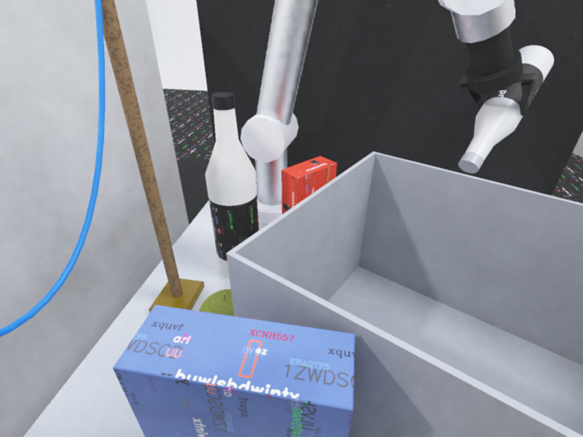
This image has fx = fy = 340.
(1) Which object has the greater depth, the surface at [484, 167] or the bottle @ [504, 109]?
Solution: The surface at [484, 167]
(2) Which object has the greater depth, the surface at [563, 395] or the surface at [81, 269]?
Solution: The surface at [81, 269]
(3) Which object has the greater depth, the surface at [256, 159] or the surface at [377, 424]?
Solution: The surface at [256, 159]
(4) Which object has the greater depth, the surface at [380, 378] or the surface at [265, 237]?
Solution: The surface at [265, 237]
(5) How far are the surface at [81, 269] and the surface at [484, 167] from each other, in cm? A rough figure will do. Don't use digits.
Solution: Eighty-five centimetres
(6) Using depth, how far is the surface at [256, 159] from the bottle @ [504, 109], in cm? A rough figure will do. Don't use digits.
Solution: Forty-two centimetres
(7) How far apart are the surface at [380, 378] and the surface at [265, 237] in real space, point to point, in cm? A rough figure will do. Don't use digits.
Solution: Sixteen centimetres
